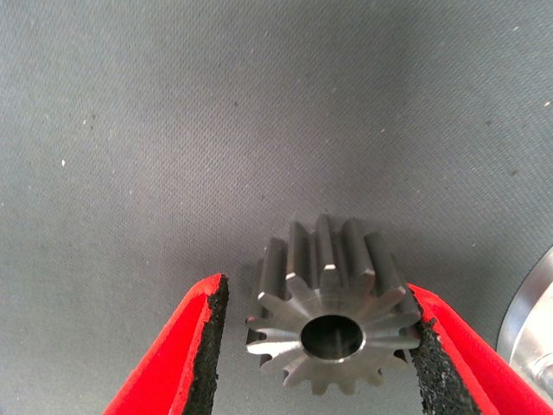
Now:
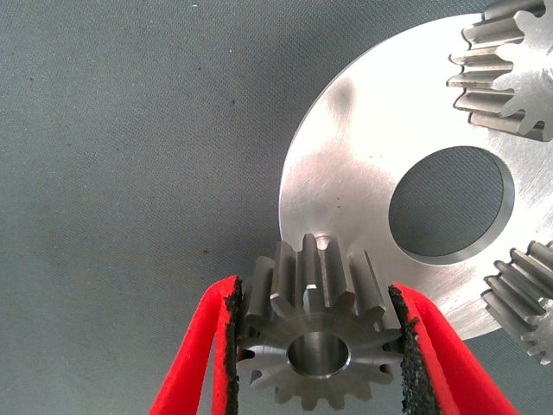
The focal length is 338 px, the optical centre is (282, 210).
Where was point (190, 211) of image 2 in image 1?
hidden
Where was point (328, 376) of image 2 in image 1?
moved
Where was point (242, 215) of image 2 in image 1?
[458, 309]
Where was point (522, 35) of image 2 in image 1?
out of view
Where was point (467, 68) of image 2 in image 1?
out of view
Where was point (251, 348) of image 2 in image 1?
on the gripper
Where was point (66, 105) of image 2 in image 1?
[274, 148]
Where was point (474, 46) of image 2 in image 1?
out of view
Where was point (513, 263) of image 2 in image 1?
out of view
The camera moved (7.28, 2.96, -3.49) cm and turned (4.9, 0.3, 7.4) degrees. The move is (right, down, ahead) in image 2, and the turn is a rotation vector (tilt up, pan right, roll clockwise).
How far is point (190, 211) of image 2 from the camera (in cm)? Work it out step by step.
Same point in image 1: hidden, so can't triangulate
Estimated depth ~ 13.3 cm
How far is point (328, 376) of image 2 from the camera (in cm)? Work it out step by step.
Same point in image 1: it moved, so can't triangulate
Estimated depth ~ 8.6 cm
